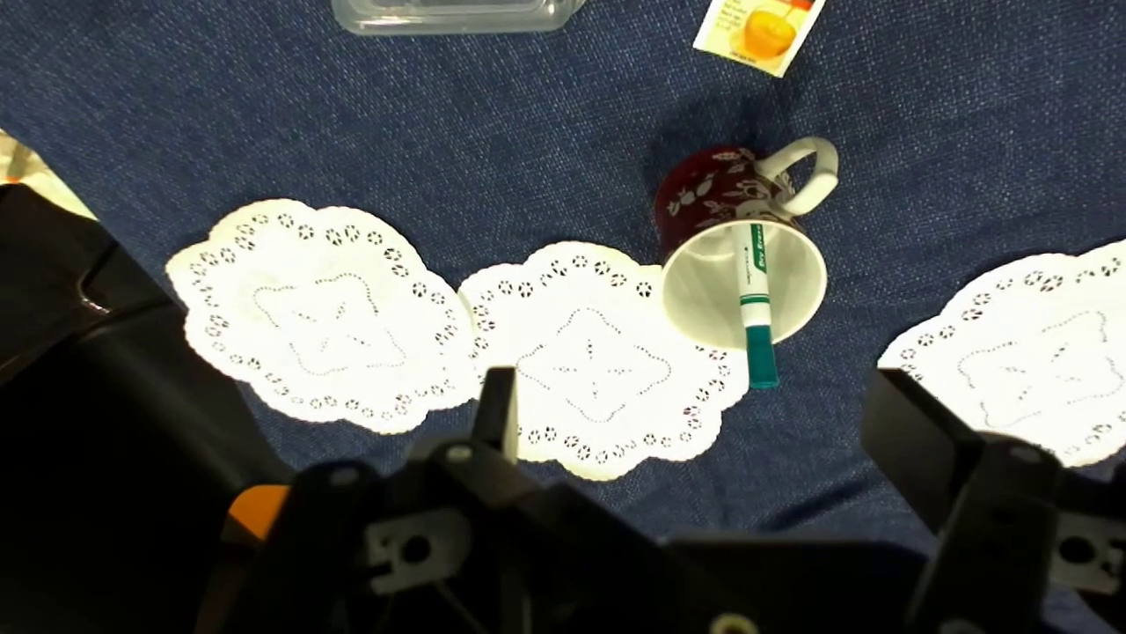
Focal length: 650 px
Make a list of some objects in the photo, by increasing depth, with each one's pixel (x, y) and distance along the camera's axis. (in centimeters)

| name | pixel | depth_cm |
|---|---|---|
| dark red mug | [712, 190] | 36.6 |
| green marker | [748, 238] | 38.4 |
| blue denim tablecloth | [971, 138] | 38.5 |
| white paper doily | [1033, 350] | 48.5 |
| white paper doily | [327, 314] | 51.4 |
| white paper doily | [607, 386] | 53.6 |

